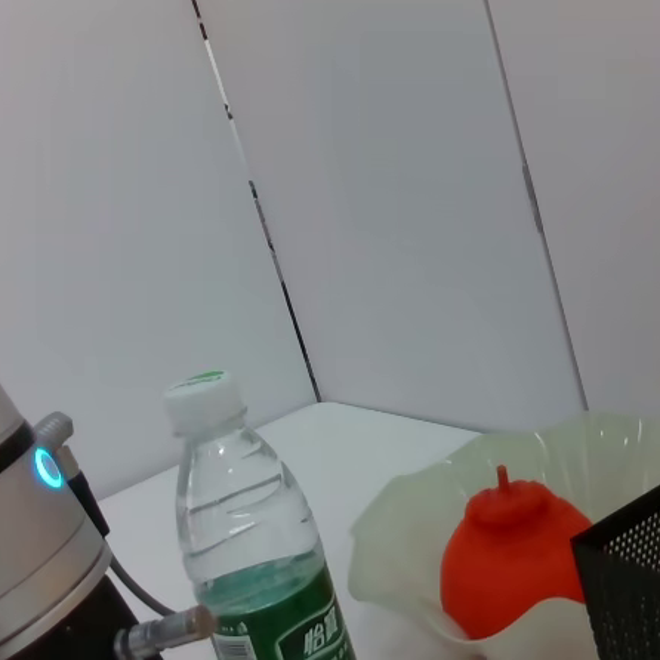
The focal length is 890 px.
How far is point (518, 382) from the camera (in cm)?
68.4
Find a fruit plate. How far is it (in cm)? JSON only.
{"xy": [404, 521], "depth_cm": 51.4}
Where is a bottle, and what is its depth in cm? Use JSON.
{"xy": [243, 542], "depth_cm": 38.6}
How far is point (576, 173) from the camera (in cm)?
56.1
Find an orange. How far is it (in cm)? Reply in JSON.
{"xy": [508, 548], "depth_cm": 43.1}
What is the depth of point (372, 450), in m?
0.772
